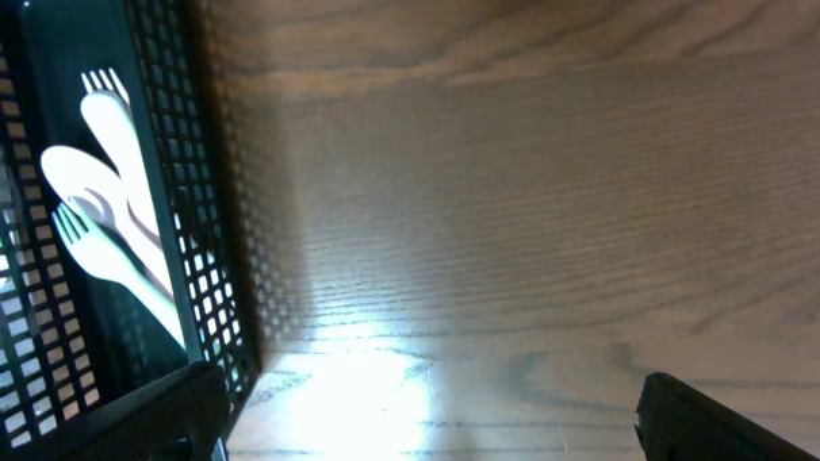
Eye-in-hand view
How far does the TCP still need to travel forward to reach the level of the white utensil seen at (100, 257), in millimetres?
159 millimetres
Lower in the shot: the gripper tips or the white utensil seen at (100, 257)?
the gripper tips
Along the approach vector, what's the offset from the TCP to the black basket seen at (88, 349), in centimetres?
15.6 centimetres
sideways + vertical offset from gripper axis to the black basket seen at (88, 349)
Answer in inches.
left: 8.8 inches / down: 4.4 inches
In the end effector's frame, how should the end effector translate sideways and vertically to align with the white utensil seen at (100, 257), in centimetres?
left: 19.7 centimetres / down: 4.6 centimetres
